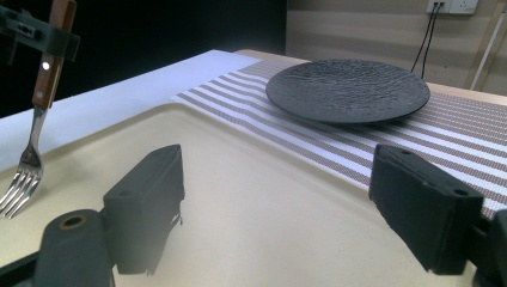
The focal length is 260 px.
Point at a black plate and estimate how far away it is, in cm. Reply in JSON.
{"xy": [356, 92], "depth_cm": 35.9}
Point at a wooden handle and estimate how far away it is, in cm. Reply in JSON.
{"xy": [62, 24], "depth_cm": 21.2}
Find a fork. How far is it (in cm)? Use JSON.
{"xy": [22, 188], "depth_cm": 25.1}
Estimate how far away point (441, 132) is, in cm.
28.3
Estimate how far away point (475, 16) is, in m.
1.075
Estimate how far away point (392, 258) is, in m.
0.169
